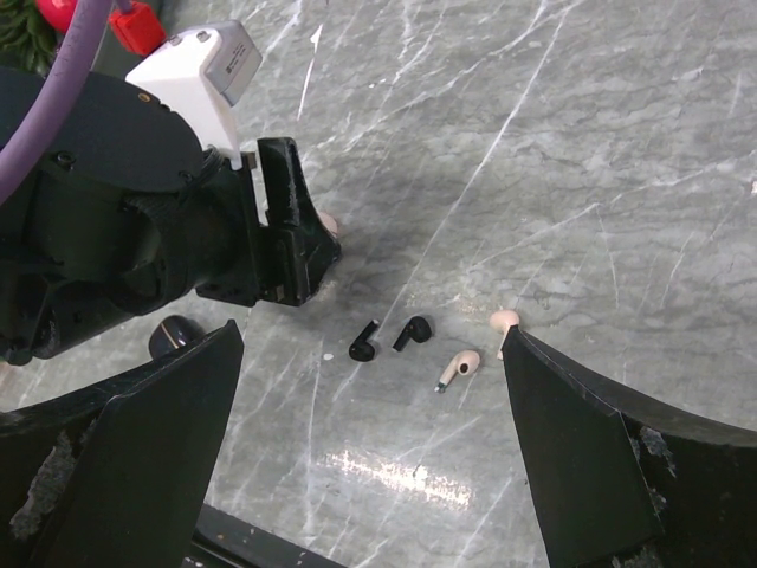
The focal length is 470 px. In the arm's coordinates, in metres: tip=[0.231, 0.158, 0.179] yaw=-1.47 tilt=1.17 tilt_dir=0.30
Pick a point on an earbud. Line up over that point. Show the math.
Earbud: at (466, 361)
Spot straight below the gripper: (494, 371)
Gap right in the image ≈ -0.016 m
Gap up in the image ≈ 0.006 m
Image right, in the arm's axes = (cos(yaw), sin(yaw)) = (cos(-1.47), sin(-1.47)) = (0.101, -0.995)
Image up, in the arm's axes = (-sin(yaw), cos(yaw)) = (0.995, 0.101)
Move = gap right × image right + gap up × image up = -0.016 × (0.101, -0.995) + 0.006 × (0.995, 0.101) = (0.004, 0.017) m
New position = tip + move = (0.231, 0.158) + (0.004, 0.017) = (0.235, 0.175) m
Distance to move = √(0.004² + 0.017²) = 0.017 m
Lined up before the move (within 0.02 m)? 0.017 < 0.02, so yes
